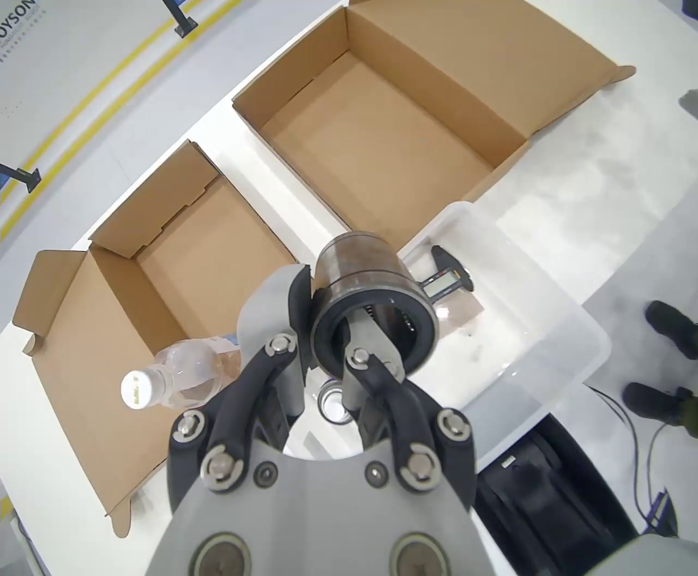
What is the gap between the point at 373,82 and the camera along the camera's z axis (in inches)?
15.29

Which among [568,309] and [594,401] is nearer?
[568,309]

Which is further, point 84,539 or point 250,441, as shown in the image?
point 84,539

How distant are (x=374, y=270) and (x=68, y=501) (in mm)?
664

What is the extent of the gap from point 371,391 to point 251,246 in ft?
1.14

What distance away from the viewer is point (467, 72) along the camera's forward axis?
0.30 meters

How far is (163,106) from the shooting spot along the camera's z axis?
1.51 meters

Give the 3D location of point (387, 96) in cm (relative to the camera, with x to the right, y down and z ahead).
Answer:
(8.7, -29.2, 38.2)

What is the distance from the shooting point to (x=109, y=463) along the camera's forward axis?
1.207 feet

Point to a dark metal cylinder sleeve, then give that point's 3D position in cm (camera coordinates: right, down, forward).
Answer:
(377, 300), at (2.0, 0.4, 11.1)

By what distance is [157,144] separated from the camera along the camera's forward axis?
4.838 feet

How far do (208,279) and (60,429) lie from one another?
377 mm

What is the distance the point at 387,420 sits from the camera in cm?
7.4

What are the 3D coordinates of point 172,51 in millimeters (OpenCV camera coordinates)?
(-1022, -1550, 1560)

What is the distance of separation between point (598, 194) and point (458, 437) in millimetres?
439

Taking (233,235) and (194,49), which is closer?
(233,235)

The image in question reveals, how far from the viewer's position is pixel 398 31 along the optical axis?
321 millimetres

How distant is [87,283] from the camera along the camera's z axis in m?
0.36

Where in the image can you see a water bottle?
(179, 371)
